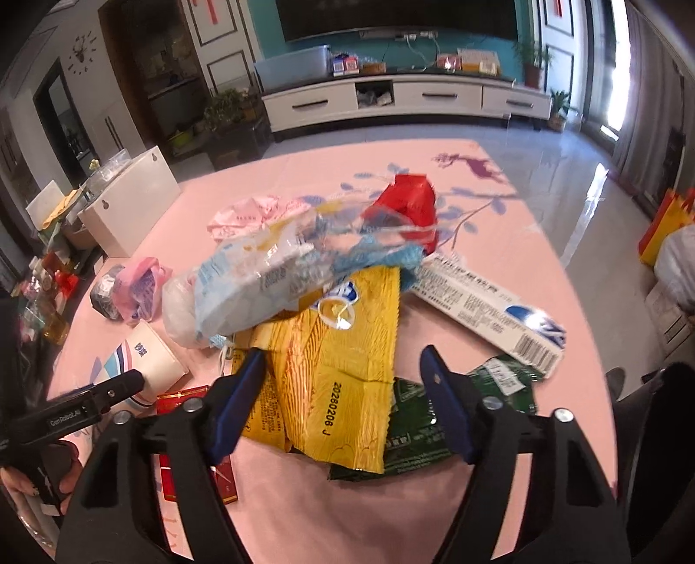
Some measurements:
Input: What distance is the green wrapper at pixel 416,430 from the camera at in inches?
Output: approx. 4.6in
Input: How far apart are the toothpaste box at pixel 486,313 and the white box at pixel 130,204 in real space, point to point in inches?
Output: approx. 20.2in
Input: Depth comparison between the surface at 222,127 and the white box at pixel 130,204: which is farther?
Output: the surface at 222,127
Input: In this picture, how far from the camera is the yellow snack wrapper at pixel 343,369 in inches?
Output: approx. 4.3in
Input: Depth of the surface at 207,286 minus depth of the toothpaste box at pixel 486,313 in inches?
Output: approx. -1.7in
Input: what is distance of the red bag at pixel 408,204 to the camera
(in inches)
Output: approx. 9.3in
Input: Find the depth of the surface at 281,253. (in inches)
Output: approx. 4.5in
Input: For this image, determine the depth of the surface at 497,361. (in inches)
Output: approx. 5.9in
